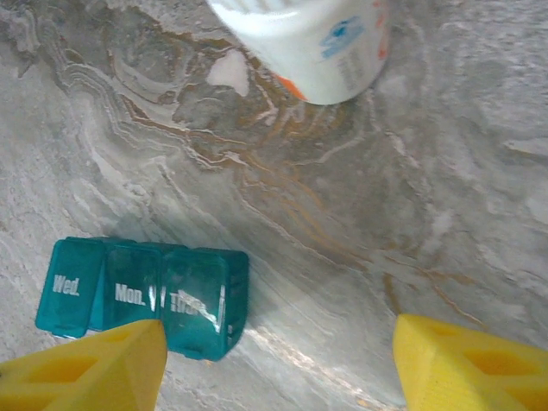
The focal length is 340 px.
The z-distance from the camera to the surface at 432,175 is 11.9 centimeters.
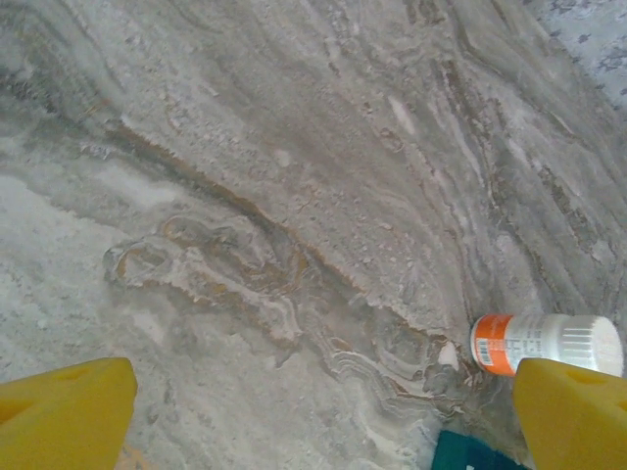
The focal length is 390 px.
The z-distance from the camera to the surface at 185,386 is 17.7 centimeters.
